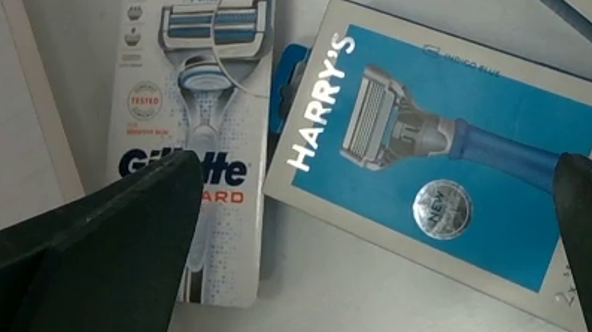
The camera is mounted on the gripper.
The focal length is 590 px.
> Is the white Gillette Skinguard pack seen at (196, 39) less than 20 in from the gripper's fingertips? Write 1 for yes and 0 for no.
1
